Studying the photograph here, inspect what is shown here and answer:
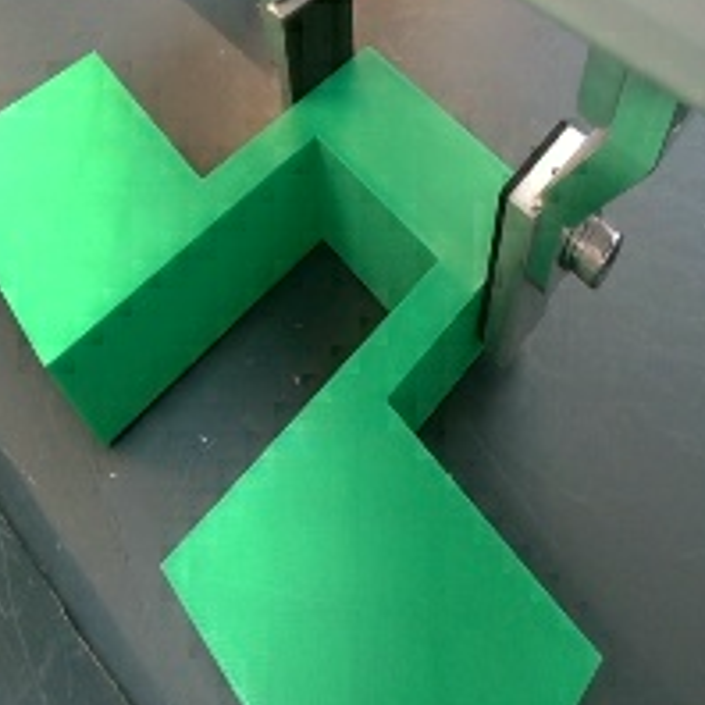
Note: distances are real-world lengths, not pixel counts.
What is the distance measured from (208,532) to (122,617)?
3.3cm

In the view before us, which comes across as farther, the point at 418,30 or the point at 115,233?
the point at 418,30

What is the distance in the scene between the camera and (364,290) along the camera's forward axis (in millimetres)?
158

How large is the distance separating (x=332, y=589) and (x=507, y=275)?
0.210 feet

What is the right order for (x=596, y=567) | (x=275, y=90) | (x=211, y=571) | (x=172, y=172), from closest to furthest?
(x=211, y=571), (x=596, y=567), (x=172, y=172), (x=275, y=90)

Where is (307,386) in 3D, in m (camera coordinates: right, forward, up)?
(-0.012, 0.147, -0.007)

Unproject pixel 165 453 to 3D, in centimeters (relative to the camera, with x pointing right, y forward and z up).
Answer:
(-4.7, 14.1, -1.9)

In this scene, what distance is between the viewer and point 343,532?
110 millimetres

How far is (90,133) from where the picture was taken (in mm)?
157

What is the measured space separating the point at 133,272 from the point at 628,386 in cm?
12.9

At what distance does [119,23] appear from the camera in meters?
0.203

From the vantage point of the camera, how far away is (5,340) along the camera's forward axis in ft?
0.507

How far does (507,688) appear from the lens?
97 mm

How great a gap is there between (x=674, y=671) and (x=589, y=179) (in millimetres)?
84

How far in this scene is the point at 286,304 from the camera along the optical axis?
0.515ft

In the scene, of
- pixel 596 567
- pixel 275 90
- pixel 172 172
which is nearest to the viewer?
pixel 596 567

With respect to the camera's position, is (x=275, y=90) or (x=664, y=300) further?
(x=275, y=90)

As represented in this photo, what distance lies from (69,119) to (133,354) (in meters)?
0.054

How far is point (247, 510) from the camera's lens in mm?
112

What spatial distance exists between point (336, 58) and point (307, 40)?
0.013 m

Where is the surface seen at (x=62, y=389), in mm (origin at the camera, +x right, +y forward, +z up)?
(-69, 135, -7)

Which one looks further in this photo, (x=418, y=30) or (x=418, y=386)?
(x=418, y=30)

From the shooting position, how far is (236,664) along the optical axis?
101 mm
